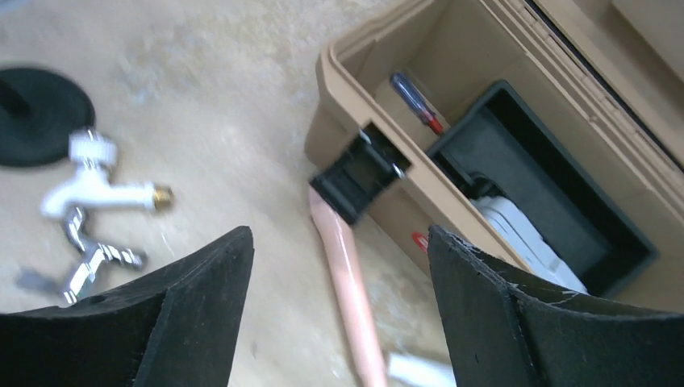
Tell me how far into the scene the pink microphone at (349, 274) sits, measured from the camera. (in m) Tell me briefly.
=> The distance between the lens and the pink microphone at (349, 274) is 0.387 m.
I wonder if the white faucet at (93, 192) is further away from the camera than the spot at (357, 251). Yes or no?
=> No
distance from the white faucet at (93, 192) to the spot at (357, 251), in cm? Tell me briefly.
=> From the white faucet at (93, 192) to the spot at (357, 251) it is 27.6 cm.
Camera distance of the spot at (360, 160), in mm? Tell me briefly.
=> The distance between the lens and the spot at (360, 160) is 293 mm.
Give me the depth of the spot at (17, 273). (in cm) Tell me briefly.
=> The distance from the camera to the spot at (17, 273) is 30.7 cm.
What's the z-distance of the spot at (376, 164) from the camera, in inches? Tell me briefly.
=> Relative to the camera, the spot at (376, 164) sits at a depth of 11.3 in.
